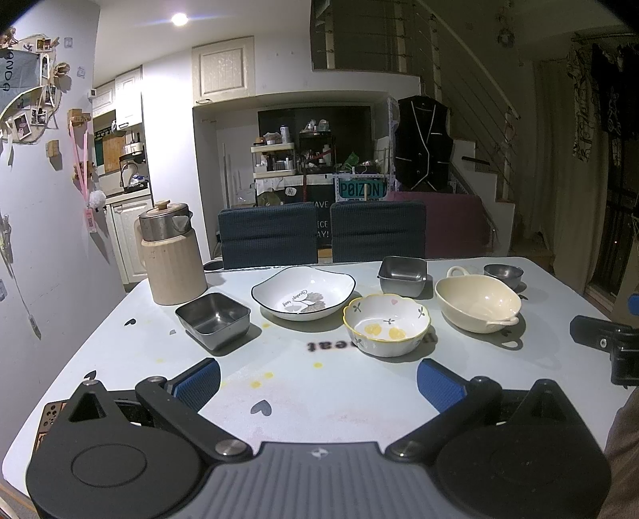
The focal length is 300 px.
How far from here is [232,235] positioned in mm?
1112

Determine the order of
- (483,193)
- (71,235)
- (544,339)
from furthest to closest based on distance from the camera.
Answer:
(483,193) > (71,235) > (544,339)

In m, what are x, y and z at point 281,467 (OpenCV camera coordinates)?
(-0.008, 0.036, 0.054)

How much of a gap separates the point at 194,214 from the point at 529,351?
2290 mm

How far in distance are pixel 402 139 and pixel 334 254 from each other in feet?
4.28

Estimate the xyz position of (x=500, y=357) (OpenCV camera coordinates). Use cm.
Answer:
(31.1, 11.1, 43.0)

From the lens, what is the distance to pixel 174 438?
2.31 inches

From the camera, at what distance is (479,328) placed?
0.45 m

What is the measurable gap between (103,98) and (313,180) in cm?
208.6

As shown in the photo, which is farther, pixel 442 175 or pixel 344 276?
pixel 442 175

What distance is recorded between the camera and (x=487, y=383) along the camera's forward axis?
8.6 centimetres

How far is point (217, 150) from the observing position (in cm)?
231.6

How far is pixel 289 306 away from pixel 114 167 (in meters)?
2.95

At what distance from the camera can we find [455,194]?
76.50 inches

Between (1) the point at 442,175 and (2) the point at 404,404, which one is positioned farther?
(1) the point at 442,175

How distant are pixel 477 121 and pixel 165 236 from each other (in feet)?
7.72

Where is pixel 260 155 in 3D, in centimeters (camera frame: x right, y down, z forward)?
(-44.2, -105.4, 209.3)

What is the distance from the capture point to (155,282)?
24.15 inches

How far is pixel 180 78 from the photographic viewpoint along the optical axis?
1620 millimetres

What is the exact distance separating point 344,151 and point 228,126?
1052mm

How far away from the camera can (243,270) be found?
0.81 meters

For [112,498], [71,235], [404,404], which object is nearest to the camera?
[112,498]
